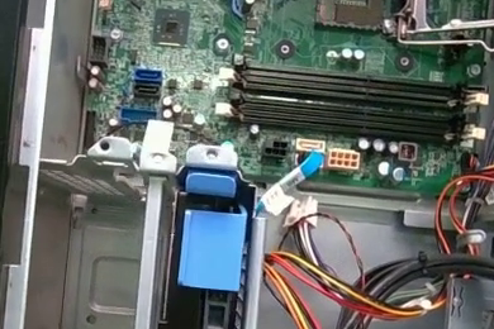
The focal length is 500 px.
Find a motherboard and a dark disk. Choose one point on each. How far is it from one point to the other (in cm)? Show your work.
Motherboard: at (247, 34), depth ≈ 31.2 cm
Dark disk: at (284, 49), depth ≈ 31.2 cm
Difference in the image plane ≈ 2.5 cm
Depth difference = 31.2 - 31.2 = 0.0 cm
Distance = √(difference in the image plane² + depth difference²) = √(2.5² + 0.0²) = 2.5 cm
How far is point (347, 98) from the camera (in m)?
0.305
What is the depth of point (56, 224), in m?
0.286
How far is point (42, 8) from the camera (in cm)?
16.1
